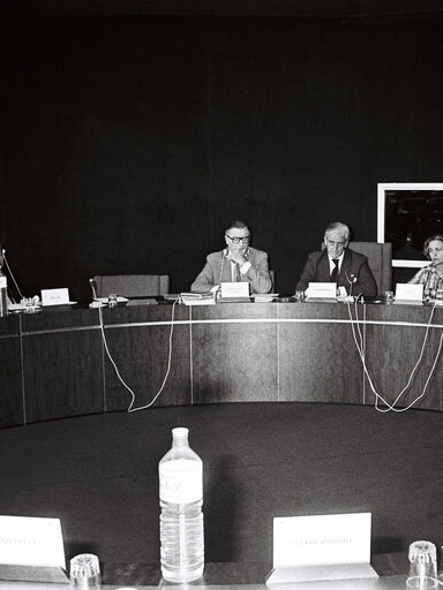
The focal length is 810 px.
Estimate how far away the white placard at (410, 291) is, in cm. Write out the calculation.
Edge pixels: (394, 291), (423, 293)
Actual size ≈ 21.1 cm
Size in the image = √((423 - 394)² + (293 - 291)²) = 29 px
Distance = focal length · actual size / size in the image = 810 · 21.1 / 29 = 589.3 cm
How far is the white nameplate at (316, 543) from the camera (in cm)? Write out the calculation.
Edge pixels: (272, 542), (371, 537)
Actual size ≈ 21.1 cm
Size in the image = √((371 - 272)² + (542 - 537)²) = 99 px
Distance = focal length · actual size / size in the image = 810 · 21.1 / 99 = 172.6 cm
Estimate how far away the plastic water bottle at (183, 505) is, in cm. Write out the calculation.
Edge pixels: (179, 427), (182, 583)
Actual size ≈ 33.3 cm
Size in the image = √((182 - 179)² + (583 - 427)²) = 156 px
Distance = focal length · actual size / size in the image = 810 · 33.3 / 156 = 172.9 cm
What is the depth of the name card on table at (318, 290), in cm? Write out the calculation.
Edge pixels: (304, 291), (337, 292)
Actual size ≈ 24.1 cm
Size in the image = √((337 - 304)² + (292 - 291)²) = 33 px
Distance = focal length · actual size / size in the image = 810 · 24.1 / 33 = 591.5 cm
